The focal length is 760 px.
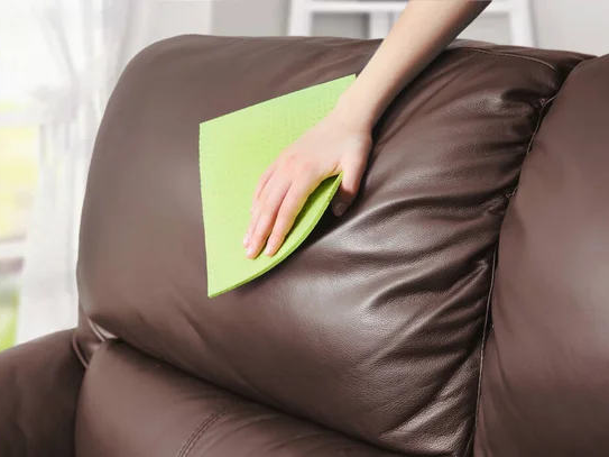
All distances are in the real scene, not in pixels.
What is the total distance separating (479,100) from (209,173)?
1.11ft

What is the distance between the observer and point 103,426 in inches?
39.6

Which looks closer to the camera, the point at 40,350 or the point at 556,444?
the point at 556,444

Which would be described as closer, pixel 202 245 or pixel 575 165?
pixel 575 165

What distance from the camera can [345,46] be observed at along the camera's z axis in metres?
0.98

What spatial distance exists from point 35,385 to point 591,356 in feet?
2.58

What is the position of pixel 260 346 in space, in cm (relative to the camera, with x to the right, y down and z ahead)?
(-5, 14, 87)

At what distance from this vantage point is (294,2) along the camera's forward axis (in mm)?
1958

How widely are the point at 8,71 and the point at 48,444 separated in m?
0.75

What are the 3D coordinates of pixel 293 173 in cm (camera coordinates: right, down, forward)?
(-1, -6, 83)

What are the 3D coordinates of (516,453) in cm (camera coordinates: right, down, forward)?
(20, 21, 71)

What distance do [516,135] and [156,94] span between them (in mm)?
527

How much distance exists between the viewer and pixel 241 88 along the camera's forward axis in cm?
99

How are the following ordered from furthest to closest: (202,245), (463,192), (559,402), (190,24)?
(190,24)
(202,245)
(463,192)
(559,402)

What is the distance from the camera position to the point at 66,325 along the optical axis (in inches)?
65.0

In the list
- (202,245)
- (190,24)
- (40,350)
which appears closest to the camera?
(202,245)

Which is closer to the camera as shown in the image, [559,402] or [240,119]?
[559,402]

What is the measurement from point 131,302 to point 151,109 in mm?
273

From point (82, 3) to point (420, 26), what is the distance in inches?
34.8

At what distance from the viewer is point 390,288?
79cm

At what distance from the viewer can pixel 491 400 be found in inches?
29.0

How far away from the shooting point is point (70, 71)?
151cm

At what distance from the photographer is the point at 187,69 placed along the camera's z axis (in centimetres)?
107
